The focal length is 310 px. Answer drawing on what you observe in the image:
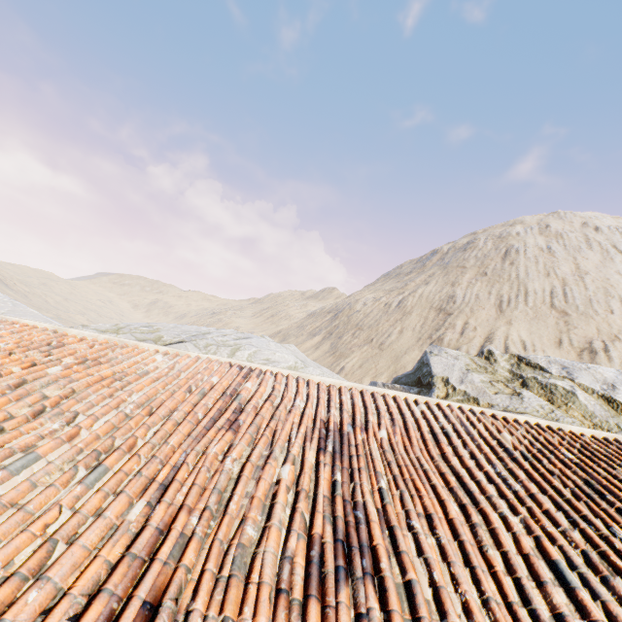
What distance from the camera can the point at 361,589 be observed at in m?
2.04

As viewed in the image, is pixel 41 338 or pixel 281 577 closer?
pixel 281 577

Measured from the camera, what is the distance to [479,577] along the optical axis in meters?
2.24

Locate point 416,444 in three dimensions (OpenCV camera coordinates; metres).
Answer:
(1.31, 1.66, 3.87)

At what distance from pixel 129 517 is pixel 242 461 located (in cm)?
105

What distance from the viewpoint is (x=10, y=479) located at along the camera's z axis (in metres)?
2.41

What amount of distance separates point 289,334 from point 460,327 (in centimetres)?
3406

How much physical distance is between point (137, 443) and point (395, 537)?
2.48 meters

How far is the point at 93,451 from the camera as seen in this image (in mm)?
2820

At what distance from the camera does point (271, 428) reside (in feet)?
12.0

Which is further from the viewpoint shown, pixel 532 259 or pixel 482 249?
pixel 482 249

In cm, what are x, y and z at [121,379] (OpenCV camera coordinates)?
(-259, 94, 426)

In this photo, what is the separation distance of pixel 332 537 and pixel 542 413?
11.7 metres

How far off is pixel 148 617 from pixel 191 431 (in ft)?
5.94

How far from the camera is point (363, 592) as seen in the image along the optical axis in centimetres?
202

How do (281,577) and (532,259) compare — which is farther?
(532,259)

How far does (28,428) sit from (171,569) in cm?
212

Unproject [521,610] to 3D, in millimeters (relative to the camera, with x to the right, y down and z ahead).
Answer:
(1430, 2037, 2113)

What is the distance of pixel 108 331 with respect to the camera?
15.6 meters

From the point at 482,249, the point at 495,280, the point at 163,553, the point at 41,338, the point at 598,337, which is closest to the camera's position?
the point at 163,553

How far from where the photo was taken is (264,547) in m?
2.18

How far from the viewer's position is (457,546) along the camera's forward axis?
8.30 ft

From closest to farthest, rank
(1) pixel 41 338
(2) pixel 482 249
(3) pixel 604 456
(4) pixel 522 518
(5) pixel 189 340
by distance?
1. (4) pixel 522 518
2. (3) pixel 604 456
3. (1) pixel 41 338
4. (5) pixel 189 340
5. (2) pixel 482 249
